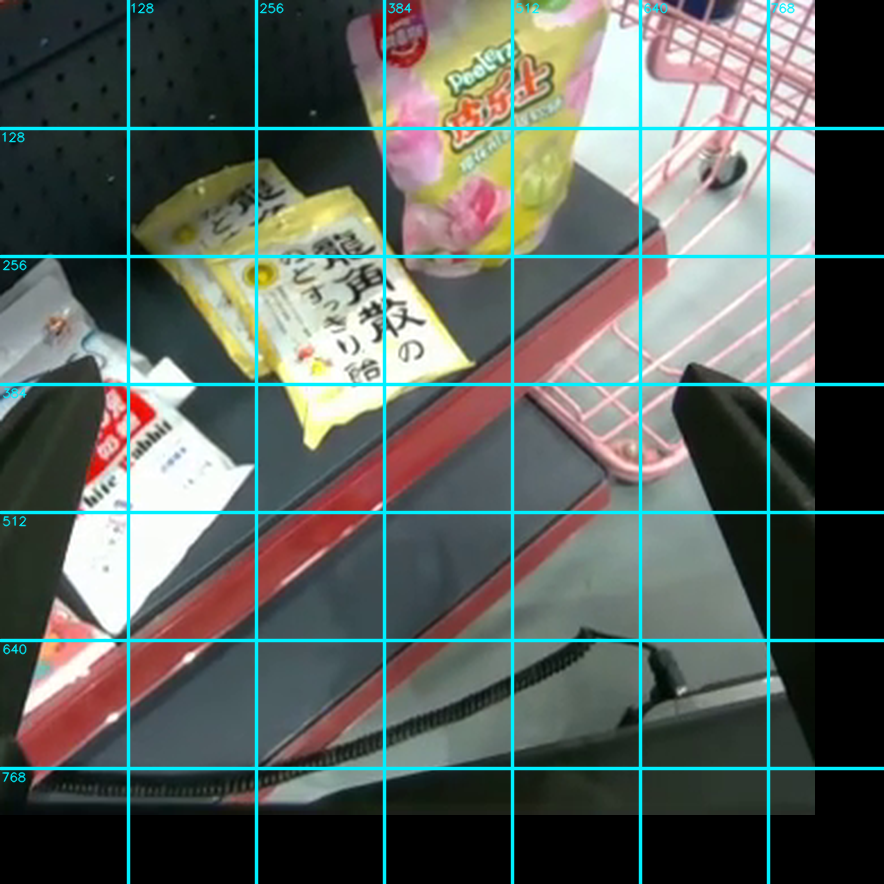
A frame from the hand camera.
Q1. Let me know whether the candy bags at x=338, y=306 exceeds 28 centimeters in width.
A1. no

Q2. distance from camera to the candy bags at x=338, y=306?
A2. Close to 53.7 centimeters.

